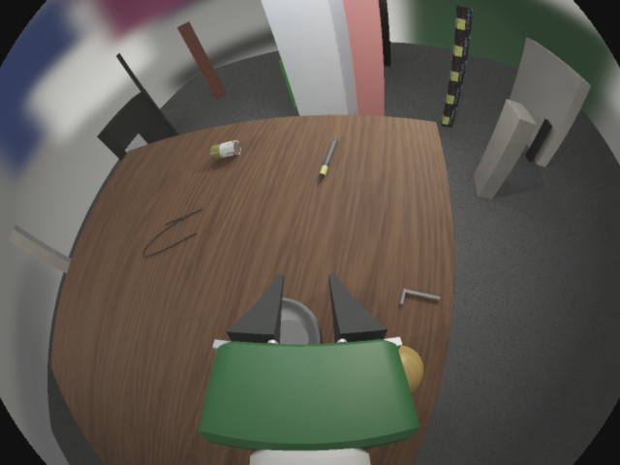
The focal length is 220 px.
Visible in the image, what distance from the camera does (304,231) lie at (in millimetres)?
316

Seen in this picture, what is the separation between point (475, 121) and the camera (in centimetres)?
143.6

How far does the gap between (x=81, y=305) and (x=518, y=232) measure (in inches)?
83.65

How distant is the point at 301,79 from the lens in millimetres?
1252

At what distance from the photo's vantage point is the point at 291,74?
4.007 ft

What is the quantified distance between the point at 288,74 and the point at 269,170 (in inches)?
50.64

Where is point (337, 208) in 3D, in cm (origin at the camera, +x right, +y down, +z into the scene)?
(4.1, -3.5, 32.1)

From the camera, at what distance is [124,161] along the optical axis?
2.184 feet

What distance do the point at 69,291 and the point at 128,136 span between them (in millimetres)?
2175

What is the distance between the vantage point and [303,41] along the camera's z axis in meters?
0.976

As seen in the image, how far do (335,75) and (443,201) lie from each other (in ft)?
4.326

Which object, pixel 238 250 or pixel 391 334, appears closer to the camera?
pixel 391 334

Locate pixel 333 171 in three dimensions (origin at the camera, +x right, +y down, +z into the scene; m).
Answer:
(0.040, -0.101, 0.355)

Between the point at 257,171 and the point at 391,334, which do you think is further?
the point at 257,171

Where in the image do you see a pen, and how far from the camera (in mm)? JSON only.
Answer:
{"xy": [327, 159], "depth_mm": 359}

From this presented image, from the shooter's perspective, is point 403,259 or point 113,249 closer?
point 403,259

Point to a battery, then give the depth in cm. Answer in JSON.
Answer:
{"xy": [225, 150], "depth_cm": 41.5}

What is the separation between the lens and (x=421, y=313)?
0.752 feet

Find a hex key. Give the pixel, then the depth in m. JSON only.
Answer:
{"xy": [417, 294], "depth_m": 0.237}

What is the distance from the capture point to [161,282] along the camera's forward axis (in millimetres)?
333
